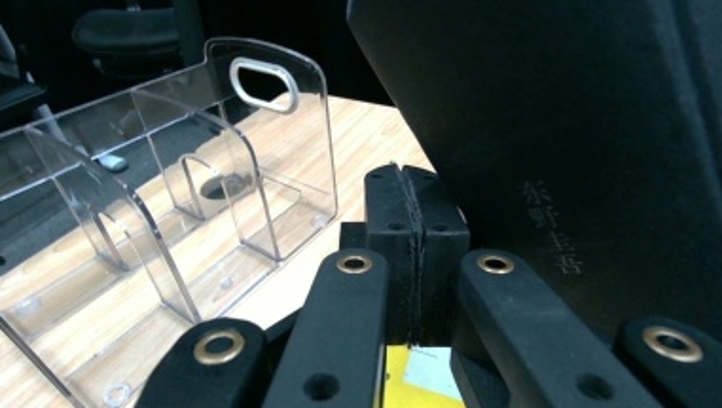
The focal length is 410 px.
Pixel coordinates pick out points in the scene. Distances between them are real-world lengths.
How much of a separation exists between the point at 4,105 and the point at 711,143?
1.645 metres

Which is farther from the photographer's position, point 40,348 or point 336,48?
point 336,48

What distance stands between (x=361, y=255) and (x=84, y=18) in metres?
2.238

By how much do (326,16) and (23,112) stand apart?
984 mm

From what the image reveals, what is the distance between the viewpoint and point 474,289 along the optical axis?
0.230ft

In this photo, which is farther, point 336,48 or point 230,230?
point 336,48

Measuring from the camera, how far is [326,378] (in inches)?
2.07

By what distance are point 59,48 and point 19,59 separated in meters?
0.495

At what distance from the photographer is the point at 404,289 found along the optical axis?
0.092 m

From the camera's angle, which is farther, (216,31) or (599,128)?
(216,31)

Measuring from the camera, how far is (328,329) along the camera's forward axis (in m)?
0.061

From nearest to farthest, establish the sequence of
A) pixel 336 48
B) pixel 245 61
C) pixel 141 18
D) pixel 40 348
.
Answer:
pixel 40 348, pixel 245 61, pixel 336 48, pixel 141 18

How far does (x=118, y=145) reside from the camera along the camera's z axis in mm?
333

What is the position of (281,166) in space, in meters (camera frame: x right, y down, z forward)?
(-0.078, -0.037, 0.408)

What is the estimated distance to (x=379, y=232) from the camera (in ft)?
0.293

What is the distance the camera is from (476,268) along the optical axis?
0.076 m

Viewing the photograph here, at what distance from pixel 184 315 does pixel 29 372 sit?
0.326ft

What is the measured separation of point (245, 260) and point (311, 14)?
3.825 feet

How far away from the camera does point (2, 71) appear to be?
4.997 feet

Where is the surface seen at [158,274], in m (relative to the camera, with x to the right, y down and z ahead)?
(-0.138, 0.048, 0.282)

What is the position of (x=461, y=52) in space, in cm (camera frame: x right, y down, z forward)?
(2.1, -3.2, 8.7)

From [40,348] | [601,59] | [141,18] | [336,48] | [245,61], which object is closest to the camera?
[601,59]

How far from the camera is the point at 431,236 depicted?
0.088m
